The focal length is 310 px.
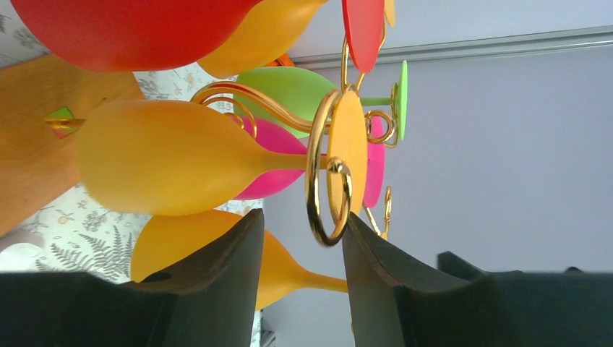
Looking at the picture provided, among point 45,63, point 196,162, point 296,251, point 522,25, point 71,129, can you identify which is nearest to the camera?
point 196,162

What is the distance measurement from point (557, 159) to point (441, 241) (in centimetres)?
29.0

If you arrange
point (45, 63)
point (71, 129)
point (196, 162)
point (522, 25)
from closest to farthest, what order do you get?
point (196, 162) → point (45, 63) → point (71, 129) → point (522, 25)

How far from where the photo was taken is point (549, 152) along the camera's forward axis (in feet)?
2.093

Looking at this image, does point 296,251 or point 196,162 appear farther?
point 296,251

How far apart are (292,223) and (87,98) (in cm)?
57.2

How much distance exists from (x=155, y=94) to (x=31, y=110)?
0.176m

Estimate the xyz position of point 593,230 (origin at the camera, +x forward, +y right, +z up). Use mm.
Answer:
(608, 565, -107)

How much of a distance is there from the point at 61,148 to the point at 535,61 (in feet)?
2.741

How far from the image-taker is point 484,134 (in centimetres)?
68.0

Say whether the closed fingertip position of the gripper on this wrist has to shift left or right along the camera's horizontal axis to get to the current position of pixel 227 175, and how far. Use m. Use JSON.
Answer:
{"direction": "left", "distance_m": 0.037}

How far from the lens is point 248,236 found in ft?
0.362

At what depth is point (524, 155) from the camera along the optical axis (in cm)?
65.4

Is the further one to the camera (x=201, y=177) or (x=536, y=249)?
(x=536, y=249)

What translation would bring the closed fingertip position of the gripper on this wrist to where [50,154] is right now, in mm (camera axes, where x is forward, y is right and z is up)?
(159, -257, 41)

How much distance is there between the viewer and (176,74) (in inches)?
19.35

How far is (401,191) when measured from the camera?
74.3 cm

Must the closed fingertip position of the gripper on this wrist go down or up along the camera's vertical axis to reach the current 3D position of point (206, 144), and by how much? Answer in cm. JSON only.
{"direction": "up", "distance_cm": 3.4}

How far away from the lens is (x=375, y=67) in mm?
756

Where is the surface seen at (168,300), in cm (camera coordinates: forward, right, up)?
(4.8, -2.2, -1.9)

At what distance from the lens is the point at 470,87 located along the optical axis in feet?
2.265

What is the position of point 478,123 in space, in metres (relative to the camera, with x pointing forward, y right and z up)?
(0.684, 0.378, 0.119)

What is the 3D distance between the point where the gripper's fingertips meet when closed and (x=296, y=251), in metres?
0.707

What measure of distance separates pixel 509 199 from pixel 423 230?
192mm

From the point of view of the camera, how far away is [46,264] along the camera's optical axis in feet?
1.074

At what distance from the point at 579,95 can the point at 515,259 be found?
0.361m

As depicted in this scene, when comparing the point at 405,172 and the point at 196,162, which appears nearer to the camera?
the point at 196,162
